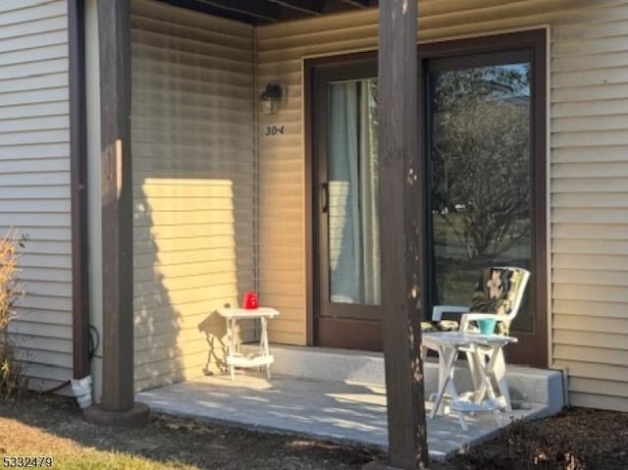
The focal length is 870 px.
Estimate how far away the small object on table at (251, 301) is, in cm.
591.4
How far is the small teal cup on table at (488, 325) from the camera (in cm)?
475.0
